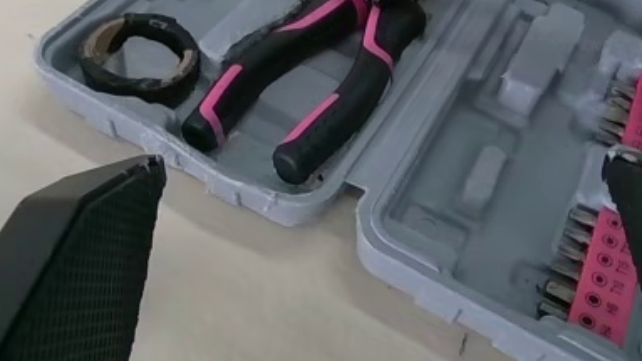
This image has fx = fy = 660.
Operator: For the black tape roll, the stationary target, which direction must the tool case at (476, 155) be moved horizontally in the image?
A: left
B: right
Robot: A
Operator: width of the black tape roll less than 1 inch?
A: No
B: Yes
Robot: A
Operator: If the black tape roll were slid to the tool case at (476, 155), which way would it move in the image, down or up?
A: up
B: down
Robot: B
